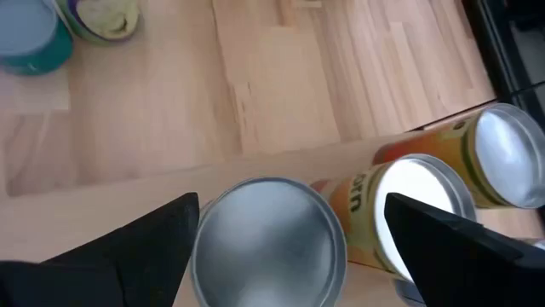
Would tapping the teal can at [37, 47] from the left move it closer to the middle of the image? -> yes
Is the pixel column number of the multicoloured can at [417, 176] higher than that of the image's centre column? -> yes
Turn the picture a full 360 degrees. Is the multicoloured can at [417, 176] now to the right or left of the teal can at [37, 47]? -> right
